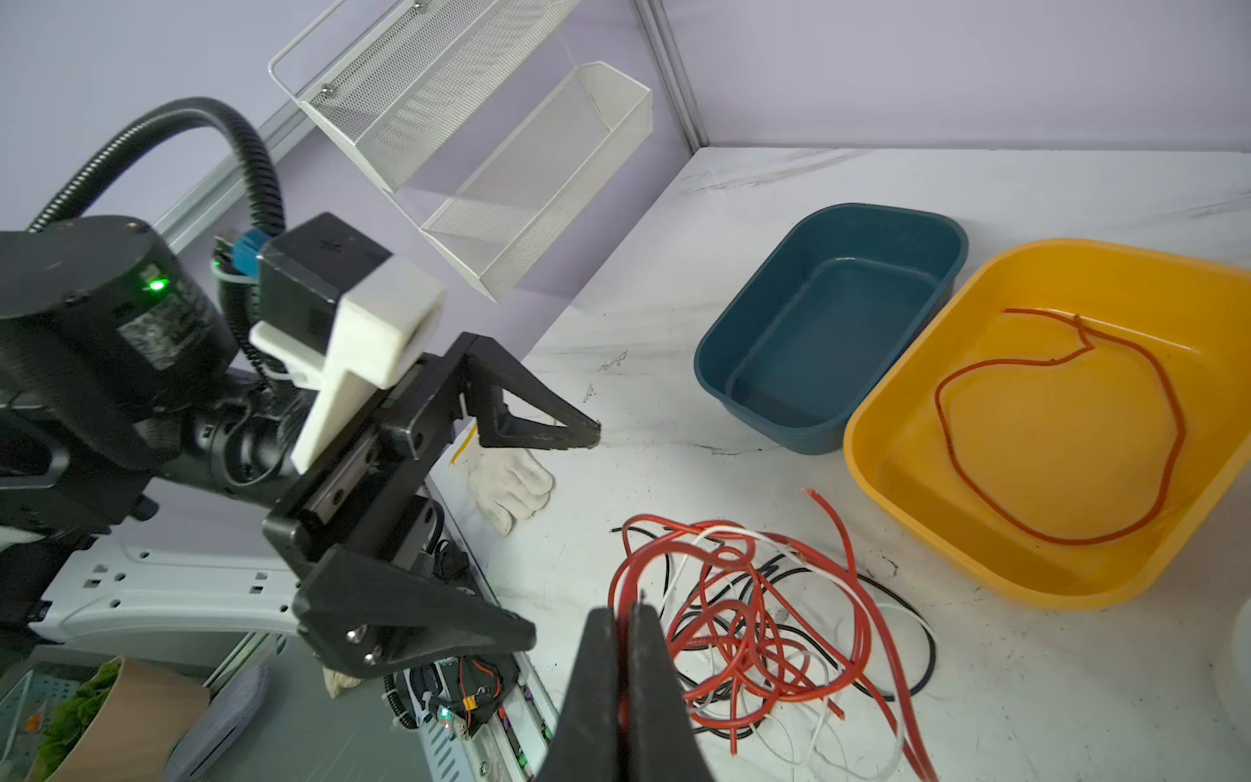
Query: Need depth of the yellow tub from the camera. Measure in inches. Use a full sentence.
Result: Along the camera's viewing axis, the yellow tub is 12.5 inches out.
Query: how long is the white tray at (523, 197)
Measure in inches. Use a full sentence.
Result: Based on the photo, the length of the white tray at (523, 197) is estimated at 13.3 inches.
